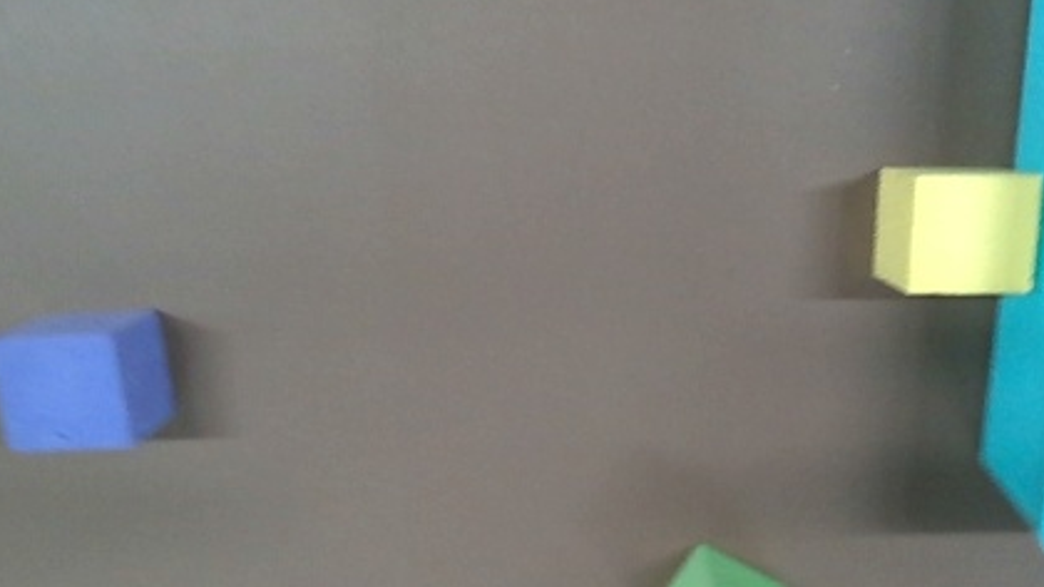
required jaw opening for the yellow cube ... 8.0 cm.
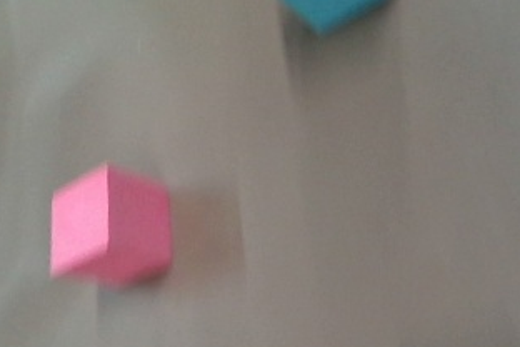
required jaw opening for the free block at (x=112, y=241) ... 8.0 cm.
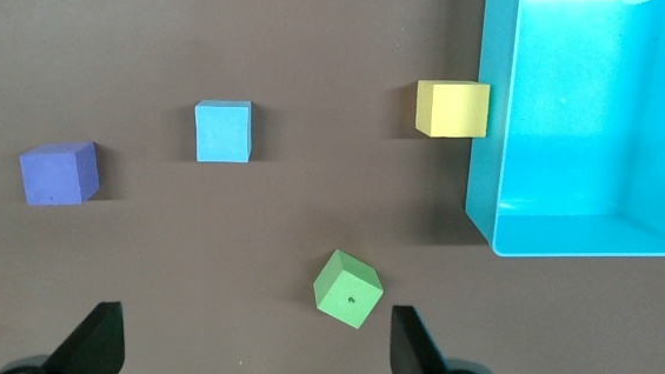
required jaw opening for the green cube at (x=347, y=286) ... 8.1 cm.
